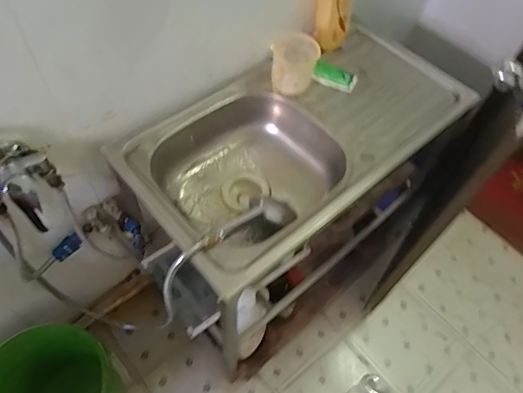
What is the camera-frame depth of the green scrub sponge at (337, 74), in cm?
92.1
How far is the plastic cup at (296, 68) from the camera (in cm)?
88.8
